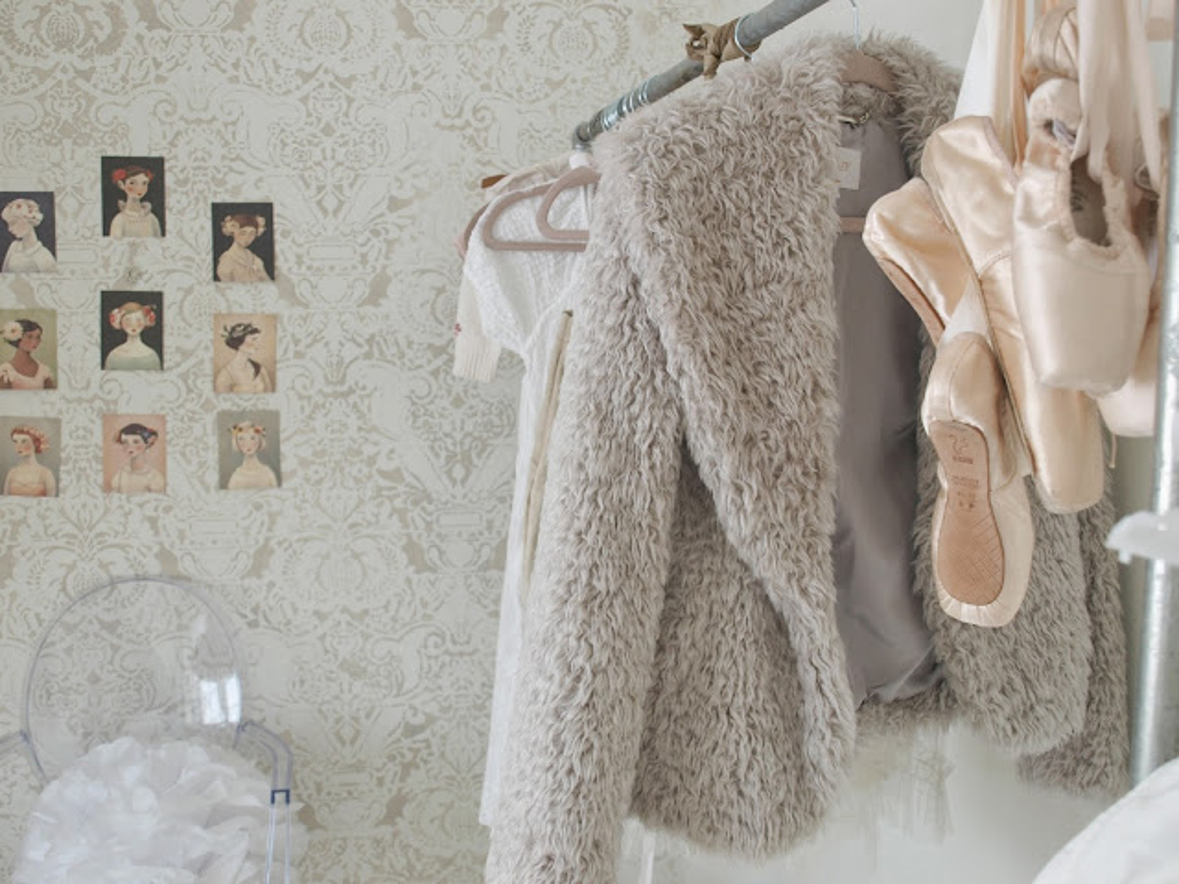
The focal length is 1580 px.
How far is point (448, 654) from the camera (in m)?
2.957
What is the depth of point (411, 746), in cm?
296.4
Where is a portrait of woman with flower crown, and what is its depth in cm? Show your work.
Position in the image: (133, 330)
Edge pixels: (131, 291), (133, 371)
Size in the image = sqrt((133 - 131)^2 + (371 - 291)^2) = 80 px
Actual size: about 14.4 cm
Depth = focal length * actual size / size in the image = 1580 * 14.4 / 80 = 284.4 cm
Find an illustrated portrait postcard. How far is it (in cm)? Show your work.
Position in the image: (133, 197)
Edge pixels: (131, 157), (137, 238)
Size in the image = sqrt((137 - 131)^2 + (238 - 157)^2) = 81 px
Actual size: about 14.7 cm
Depth = focal length * actual size / size in the image = 1580 * 14.7 / 81 = 286.7 cm
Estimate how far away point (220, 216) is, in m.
2.871
